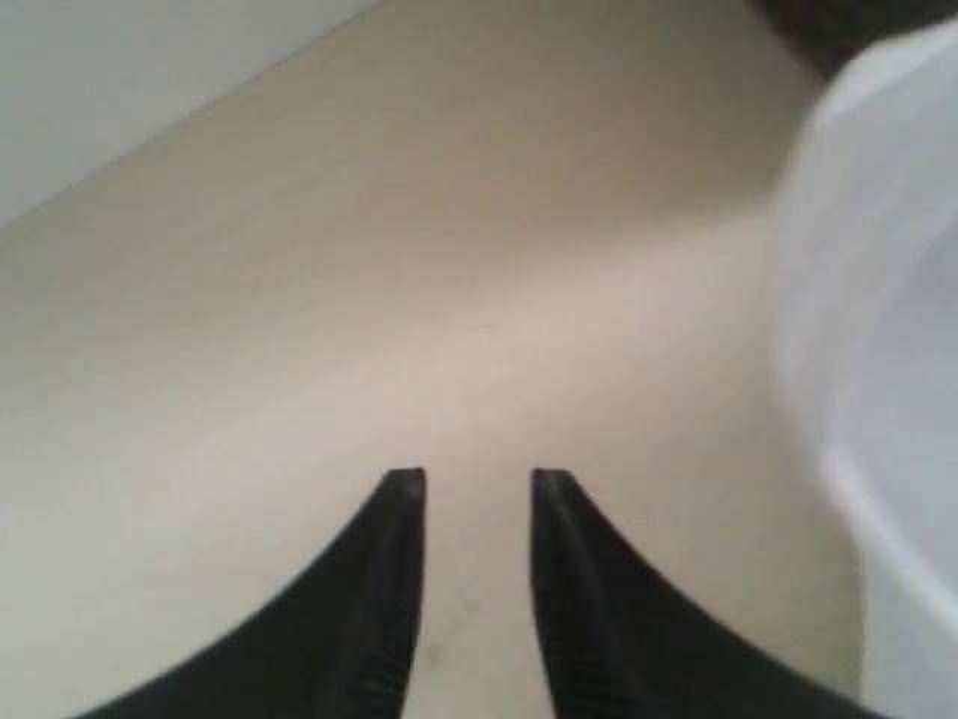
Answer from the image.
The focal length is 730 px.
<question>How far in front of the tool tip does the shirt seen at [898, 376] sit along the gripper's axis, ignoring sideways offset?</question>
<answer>Around 0.113 metres to go.</answer>
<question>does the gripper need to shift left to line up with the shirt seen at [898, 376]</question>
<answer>no</answer>
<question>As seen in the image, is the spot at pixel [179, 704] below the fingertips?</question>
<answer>Yes.</answer>
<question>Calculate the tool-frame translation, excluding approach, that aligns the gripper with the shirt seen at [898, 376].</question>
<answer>The gripper should go 0.132 metres to the right and 0.025 metres down.</answer>
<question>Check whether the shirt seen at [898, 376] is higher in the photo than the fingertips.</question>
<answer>Yes.</answer>
